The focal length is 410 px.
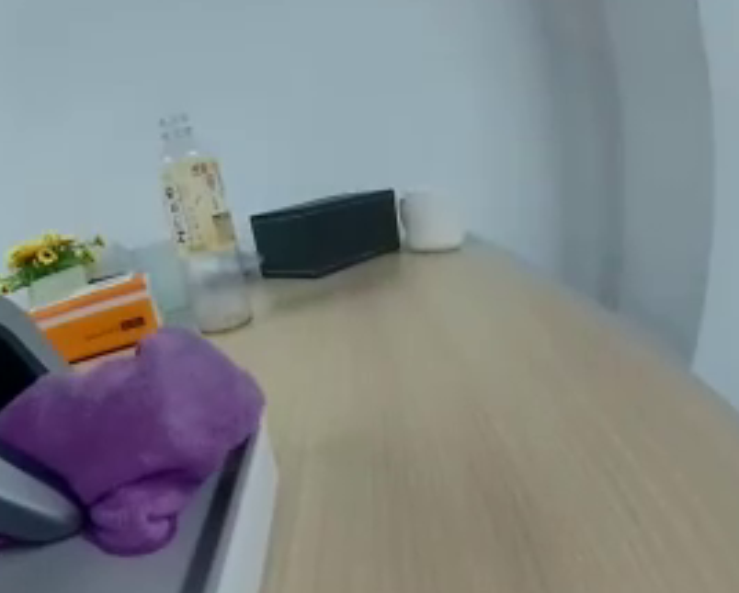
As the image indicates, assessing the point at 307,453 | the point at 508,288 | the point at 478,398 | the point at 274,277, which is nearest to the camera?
the point at 307,453

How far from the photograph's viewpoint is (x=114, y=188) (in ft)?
2.595

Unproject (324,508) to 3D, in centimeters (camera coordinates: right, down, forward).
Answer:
(-1.5, 8.7, 16.1)

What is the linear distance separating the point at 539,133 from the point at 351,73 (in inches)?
13.56

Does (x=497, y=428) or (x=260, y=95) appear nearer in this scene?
(x=497, y=428)

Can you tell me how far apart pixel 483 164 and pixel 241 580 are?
0.842m

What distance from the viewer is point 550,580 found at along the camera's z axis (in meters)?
0.125

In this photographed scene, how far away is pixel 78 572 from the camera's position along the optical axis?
96mm

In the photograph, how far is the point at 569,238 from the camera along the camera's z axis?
0.877 meters

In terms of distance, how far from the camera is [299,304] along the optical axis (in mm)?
481

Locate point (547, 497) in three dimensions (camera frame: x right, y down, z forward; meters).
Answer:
(0.078, 0.075, 0.165)

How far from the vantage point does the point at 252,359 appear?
13.09 inches

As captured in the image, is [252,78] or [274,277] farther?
[252,78]

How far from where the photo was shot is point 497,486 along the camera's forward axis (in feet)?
0.568

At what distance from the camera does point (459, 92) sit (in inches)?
31.73

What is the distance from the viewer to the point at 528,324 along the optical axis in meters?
0.361

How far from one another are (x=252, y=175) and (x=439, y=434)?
718 mm

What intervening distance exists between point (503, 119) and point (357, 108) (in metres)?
0.259

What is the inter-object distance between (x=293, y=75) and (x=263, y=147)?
0.142 m

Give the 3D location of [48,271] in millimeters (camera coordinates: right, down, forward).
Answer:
(-584, -89, 654)

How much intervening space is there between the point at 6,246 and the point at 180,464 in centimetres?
104.2

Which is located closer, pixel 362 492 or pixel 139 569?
pixel 139 569

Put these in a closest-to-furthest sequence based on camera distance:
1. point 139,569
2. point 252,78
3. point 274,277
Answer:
1. point 139,569
2. point 274,277
3. point 252,78
